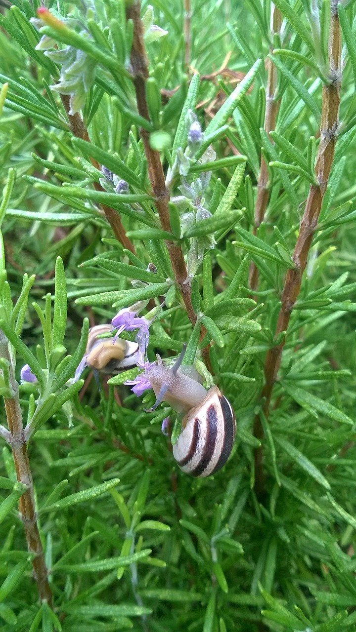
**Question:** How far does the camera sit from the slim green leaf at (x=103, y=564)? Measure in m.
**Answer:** 0.144 m.

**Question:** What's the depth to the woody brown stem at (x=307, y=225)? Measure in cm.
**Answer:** 13.5 cm.

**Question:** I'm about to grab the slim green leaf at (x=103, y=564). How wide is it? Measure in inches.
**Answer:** 0.1 in.

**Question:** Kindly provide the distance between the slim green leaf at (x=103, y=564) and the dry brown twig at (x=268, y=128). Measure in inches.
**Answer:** 5.4 in.

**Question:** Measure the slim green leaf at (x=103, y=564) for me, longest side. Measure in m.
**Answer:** 0.027 m.

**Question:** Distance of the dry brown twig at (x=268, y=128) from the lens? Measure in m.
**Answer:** 0.164 m.

